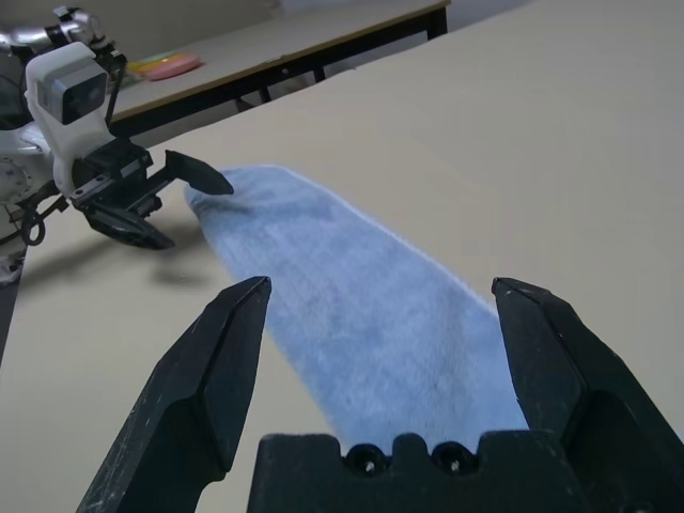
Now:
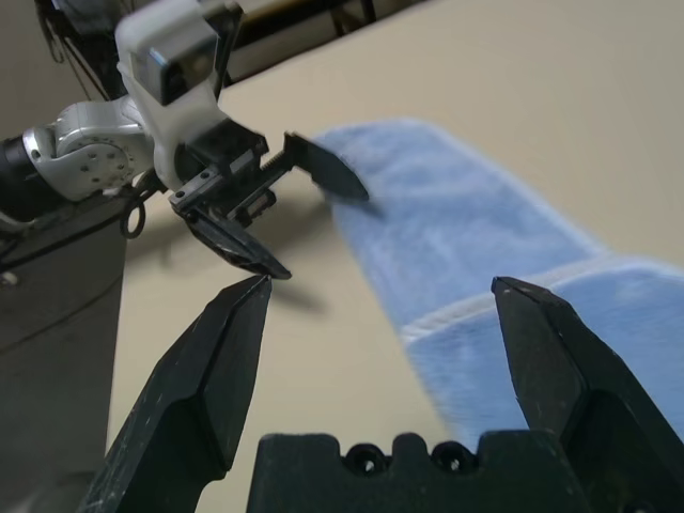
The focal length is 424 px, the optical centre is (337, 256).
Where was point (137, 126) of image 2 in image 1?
[35, 148]
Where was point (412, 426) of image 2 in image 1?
hidden
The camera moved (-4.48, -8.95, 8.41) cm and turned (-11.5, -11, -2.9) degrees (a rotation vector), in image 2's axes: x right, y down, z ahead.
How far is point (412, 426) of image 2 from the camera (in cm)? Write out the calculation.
In image 1: hidden, so can't triangulate
Estimated depth ≈ 20.5 cm
